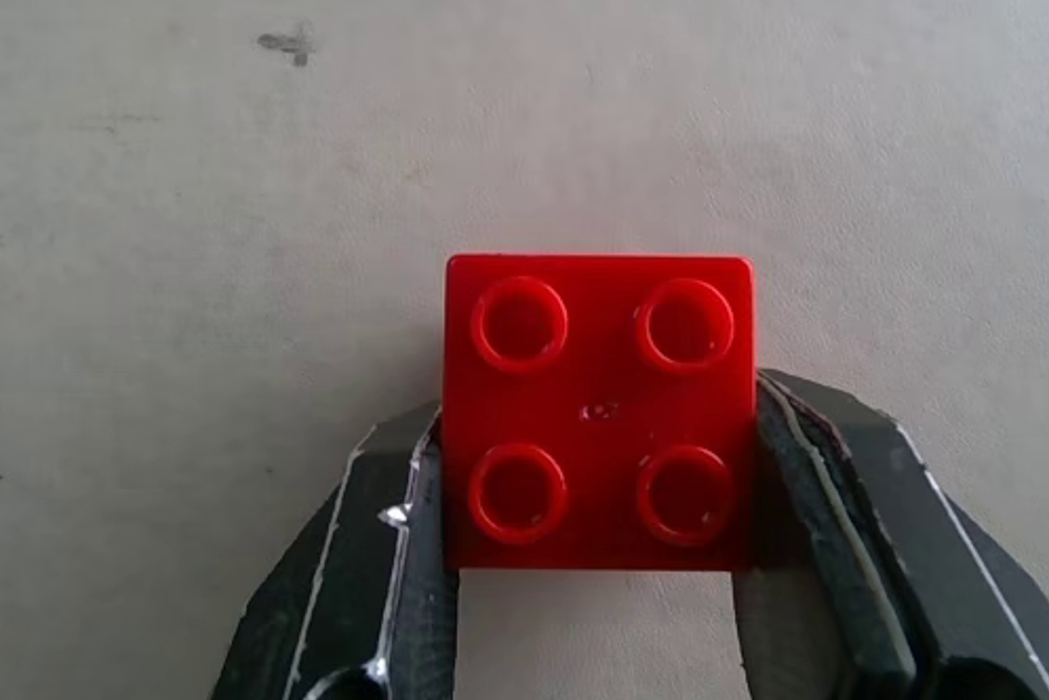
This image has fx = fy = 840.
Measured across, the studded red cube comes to 3.1 centimeters.
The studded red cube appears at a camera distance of 8.3 centimeters.
